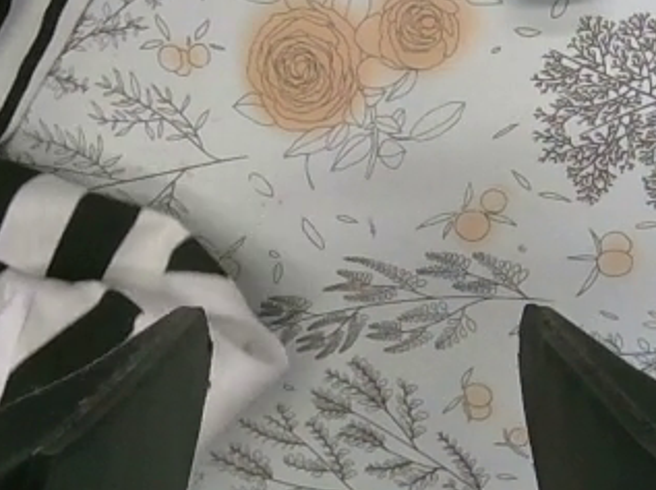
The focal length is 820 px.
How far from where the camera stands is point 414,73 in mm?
264

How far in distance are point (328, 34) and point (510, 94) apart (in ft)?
0.21

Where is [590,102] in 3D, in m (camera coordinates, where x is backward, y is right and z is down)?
(-0.251, 0.083, -0.045)

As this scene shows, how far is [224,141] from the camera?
0.29 m

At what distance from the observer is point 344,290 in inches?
11.27

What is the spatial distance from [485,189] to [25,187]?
15.0 cm

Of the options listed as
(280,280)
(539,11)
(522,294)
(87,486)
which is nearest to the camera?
(87,486)

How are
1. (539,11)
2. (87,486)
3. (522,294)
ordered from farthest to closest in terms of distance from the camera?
(522,294)
(539,11)
(87,486)

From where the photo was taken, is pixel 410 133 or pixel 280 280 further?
pixel 280 280

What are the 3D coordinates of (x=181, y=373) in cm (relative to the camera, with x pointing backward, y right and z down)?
(-13.0, -2.3, 2.0)

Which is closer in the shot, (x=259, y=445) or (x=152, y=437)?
(x=152, y=437)

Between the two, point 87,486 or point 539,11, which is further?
point 539,11

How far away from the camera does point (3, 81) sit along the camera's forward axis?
0.30 m

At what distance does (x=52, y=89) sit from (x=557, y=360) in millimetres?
237

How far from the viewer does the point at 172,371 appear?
0.12 m

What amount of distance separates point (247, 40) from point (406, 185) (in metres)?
0.07

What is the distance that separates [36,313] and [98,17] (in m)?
0.11

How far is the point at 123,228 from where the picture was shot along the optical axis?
0.27m

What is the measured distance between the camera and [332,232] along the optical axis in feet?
0.93

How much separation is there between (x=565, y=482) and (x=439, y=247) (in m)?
0.16

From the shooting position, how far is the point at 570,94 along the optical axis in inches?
9.94

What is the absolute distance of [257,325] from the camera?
254 millimetres

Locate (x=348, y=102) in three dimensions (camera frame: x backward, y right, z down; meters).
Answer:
(-0.272, 0.007, -0.048)
